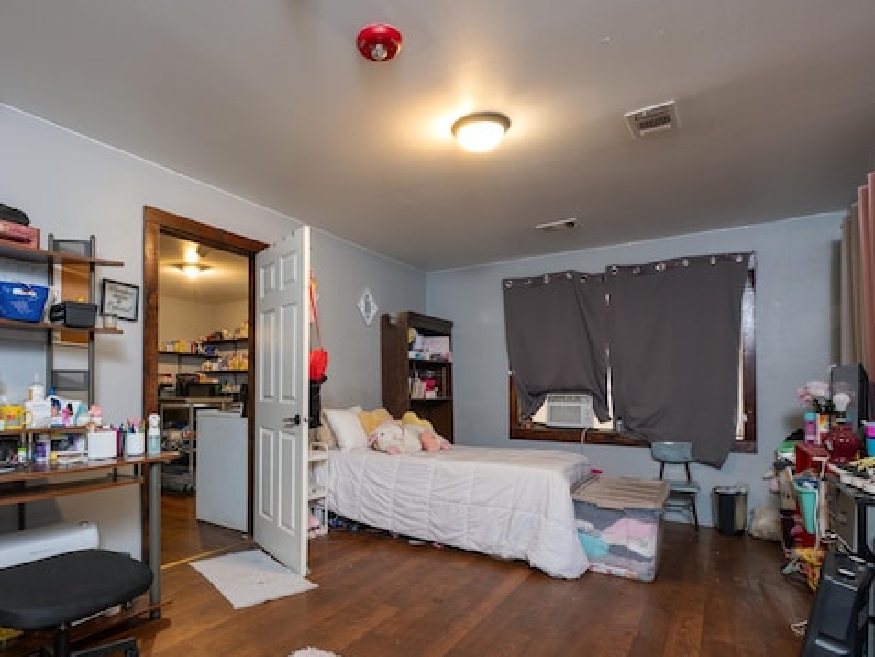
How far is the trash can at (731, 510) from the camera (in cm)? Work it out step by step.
Endpoints: (729, 485), (729, 535)
Actual span ≈ 38.5 cm
Apparent span = 535 − 485 = 50 px
Focal length ≈ 500 px
Distance from the camera = focal length × actual span / apparent span = 500 × 38.5 / 50 = 385.0 cm
